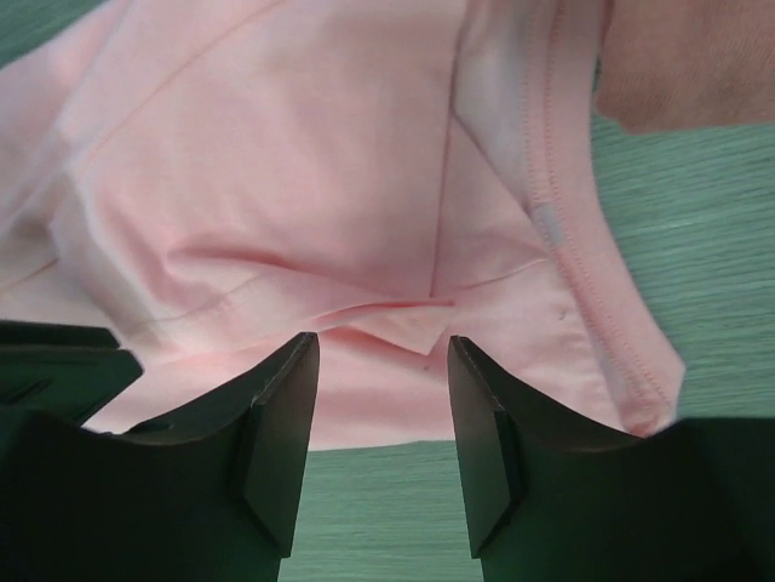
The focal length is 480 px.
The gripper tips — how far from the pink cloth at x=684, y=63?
10.4 centimetres
